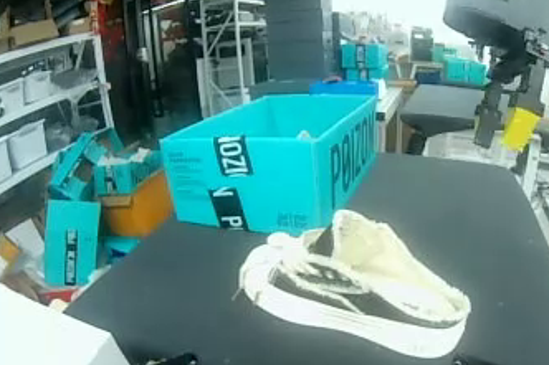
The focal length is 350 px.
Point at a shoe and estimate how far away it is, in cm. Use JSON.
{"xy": [348, 276], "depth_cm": 30.6}
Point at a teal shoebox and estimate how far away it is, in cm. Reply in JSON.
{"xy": [71, 222], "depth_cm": 118.5}
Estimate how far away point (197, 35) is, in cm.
318.6
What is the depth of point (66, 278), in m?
1.216
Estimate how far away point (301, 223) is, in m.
0.524
